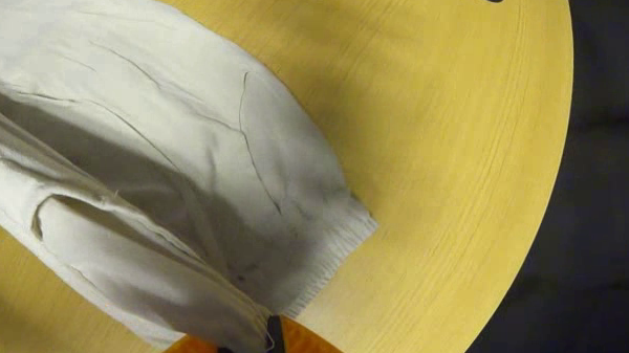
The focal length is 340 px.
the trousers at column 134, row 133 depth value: 186 millimeters
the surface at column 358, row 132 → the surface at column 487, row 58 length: 166 millimeters
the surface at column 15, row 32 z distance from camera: 165 millimeters
